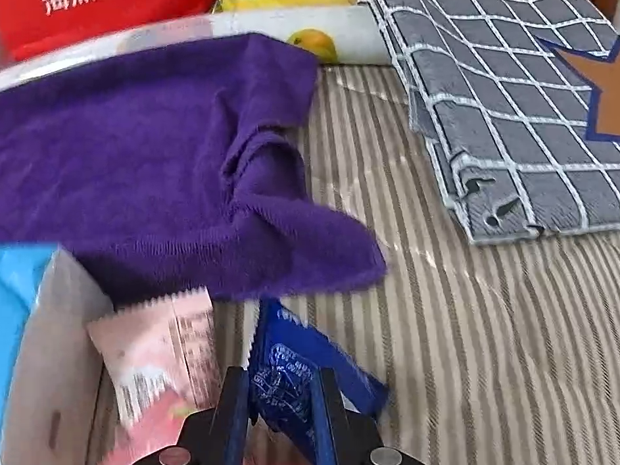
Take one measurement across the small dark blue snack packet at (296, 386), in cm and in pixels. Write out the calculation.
Real span ≈ 3.4 cm
Opposite edges: (267, 424), (332, 341)
Apparent span = √((332 - 267)² + (424 - 341)²) = 105 px
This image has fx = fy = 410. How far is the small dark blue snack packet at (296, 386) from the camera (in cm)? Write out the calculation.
Distance from the camera = focal length · real span / apparent span = 410 · 3.4 / 105 = 13.3 cm
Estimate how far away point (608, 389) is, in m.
0.141
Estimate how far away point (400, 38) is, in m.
0.215
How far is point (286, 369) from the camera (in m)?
0.125
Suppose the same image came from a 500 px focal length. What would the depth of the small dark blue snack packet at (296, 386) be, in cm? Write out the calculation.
Distance from the camera = focal length · real span / apparent span = 500 · 3.4 / 105 = 16.2 cm
